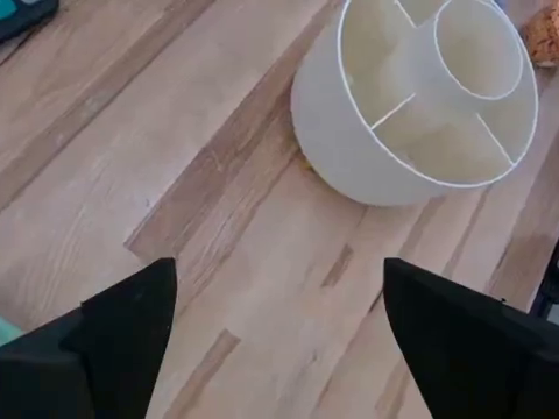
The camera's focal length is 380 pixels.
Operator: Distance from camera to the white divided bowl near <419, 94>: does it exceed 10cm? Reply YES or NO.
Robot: YES
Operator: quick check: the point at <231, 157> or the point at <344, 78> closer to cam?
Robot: The point at <344, 78>
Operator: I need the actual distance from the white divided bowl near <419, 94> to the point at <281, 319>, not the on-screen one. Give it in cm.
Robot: About 17.5cm
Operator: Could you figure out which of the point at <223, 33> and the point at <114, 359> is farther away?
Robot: The point at <223, 33>
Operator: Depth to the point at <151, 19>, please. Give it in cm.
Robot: About 27.7cm
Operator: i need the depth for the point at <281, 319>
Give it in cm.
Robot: About 27.6cm
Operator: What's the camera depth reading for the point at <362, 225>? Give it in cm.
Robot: About 31.6cm
